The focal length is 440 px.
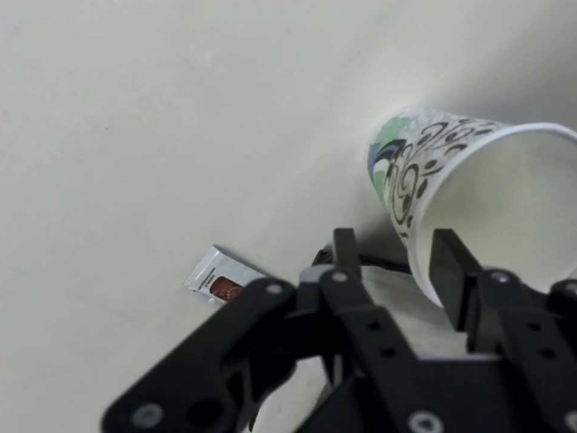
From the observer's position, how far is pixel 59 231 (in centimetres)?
27.0

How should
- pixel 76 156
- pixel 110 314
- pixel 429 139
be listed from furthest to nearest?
pixel 110 314
pixel 76 156
pixel 429 139

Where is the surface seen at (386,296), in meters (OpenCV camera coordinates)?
(0.071, 0.058, 0.316)

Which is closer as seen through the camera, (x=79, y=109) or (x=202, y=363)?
(x=202, y=363)

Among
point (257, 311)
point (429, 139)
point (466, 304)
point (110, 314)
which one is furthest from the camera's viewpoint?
point (110, 314)

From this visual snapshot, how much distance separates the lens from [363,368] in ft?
0.271

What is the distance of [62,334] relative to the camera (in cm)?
30.0

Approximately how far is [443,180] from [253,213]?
14.2 cm

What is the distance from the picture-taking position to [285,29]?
0.786 ft

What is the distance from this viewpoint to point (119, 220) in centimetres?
27.2

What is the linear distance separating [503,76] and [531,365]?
23.4cm

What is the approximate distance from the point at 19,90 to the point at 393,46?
20.1cm

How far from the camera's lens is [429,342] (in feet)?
1.091

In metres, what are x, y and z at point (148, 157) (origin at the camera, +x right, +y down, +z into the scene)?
(-0.080, -0.034, 0.258)

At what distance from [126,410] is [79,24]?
0.686 feet

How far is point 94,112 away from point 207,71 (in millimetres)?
65

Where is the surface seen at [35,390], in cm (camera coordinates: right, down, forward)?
(-17.5, 12.0, 31.6)

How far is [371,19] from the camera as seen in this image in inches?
9.56

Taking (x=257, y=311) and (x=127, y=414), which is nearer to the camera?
(x=127, y=414)

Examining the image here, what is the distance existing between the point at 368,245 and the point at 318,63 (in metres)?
0.126

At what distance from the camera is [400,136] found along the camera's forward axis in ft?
0.744

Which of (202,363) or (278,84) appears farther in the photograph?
(278,84)

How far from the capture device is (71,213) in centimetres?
26.6
